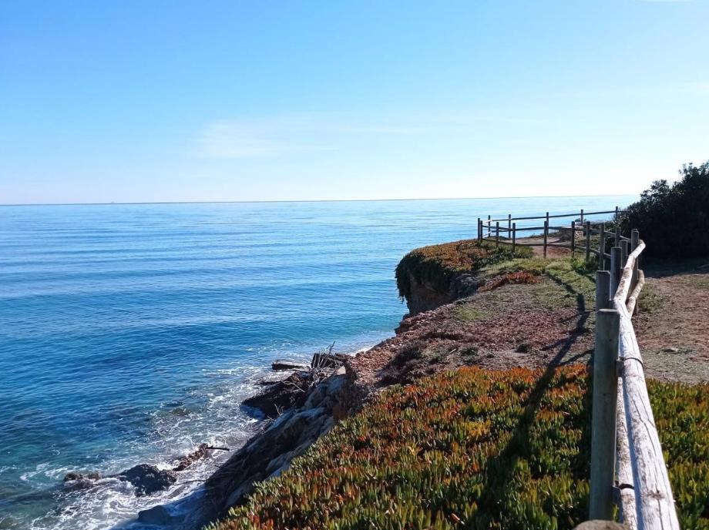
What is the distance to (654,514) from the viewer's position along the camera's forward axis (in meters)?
2.70

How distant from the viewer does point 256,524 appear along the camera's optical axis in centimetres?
454

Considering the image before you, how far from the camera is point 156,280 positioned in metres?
55.6

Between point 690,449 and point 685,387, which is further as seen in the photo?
point 685,387

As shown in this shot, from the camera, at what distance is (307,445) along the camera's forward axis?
11165 millimetres

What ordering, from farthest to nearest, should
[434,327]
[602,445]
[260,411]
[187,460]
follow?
[260,411] > [187,460] > [434,327] > [602,445]

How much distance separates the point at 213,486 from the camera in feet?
48.9

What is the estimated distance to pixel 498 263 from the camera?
75.2ft

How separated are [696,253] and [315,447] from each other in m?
18.7

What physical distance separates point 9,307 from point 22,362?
674 inches

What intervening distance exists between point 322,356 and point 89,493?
403 inches

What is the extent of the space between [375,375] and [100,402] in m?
14.9

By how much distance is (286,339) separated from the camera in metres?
32.4

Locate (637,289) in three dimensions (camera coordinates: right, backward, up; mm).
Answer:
(5936, -11955, -514)

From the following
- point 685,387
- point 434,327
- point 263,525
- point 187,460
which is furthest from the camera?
point 187,460

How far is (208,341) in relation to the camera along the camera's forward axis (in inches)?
1252

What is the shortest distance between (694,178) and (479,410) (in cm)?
1865

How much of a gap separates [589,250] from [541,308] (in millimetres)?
5852

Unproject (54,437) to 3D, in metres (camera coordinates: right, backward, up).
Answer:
(-9.61, -19.17, -5.54)

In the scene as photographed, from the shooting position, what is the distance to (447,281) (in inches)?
916

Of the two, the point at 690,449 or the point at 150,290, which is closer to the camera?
the point at 690,449

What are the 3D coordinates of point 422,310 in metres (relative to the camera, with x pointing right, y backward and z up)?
(3.09, -26.18, -2.05)

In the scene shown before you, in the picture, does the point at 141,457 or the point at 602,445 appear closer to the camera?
the point at 602,445
